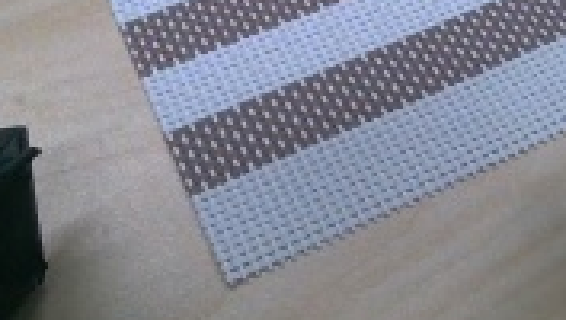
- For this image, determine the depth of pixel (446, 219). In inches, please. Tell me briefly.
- Looks like 4.1 inches.
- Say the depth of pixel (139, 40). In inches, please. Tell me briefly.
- Close to 4.6 inches.
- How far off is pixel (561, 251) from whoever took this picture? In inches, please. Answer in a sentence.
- The camera is 4.0 inches from pixel (561, 251).
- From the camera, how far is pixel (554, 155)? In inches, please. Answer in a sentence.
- Pixel (554, 155) sits about 4.3 inches away.
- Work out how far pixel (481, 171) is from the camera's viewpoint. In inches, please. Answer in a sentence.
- The camera is 4.2 inches from pixel (481, 171).
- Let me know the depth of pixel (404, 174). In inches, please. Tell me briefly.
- Depth: 4.2 inches.
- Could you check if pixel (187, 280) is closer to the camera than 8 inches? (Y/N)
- Y
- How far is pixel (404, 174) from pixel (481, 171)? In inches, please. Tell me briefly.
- roughly 0.5 inches
